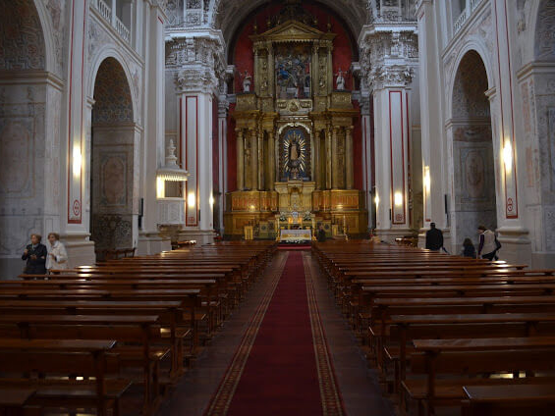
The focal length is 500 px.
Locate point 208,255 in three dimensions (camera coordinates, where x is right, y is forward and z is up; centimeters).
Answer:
(-140, 1014, -97)

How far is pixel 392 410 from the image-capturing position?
3.43 metres

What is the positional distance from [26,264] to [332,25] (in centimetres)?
2373

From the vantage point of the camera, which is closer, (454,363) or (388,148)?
(454,363)

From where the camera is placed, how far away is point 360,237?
991 inches

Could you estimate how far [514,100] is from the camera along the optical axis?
9.27 meters

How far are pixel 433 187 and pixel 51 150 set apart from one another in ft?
32.1

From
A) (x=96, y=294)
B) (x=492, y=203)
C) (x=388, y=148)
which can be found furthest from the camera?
(x=388, y=148)

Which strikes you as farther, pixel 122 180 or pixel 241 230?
pixel 241 230

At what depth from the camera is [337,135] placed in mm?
26328

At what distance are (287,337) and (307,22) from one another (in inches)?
992

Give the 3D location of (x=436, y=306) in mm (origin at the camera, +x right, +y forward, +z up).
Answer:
(1186, 3693, -735)

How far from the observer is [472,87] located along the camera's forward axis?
1255 cm

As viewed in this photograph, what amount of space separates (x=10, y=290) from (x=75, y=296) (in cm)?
73

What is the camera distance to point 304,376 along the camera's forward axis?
4.19 metres

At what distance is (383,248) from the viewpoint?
12.8 metres

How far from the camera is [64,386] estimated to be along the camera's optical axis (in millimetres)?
2817

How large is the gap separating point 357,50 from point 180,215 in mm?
16853

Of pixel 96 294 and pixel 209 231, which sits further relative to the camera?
pixel 209 231

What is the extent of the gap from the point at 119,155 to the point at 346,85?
56.9ft

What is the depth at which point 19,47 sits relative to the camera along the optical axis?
878 centimetres

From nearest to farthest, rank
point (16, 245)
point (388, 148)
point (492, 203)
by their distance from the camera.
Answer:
point (16, 245)
point (492, 203)
point (388, 148)

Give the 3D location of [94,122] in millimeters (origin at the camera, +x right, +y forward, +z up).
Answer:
(-4773, 13001, 2246)
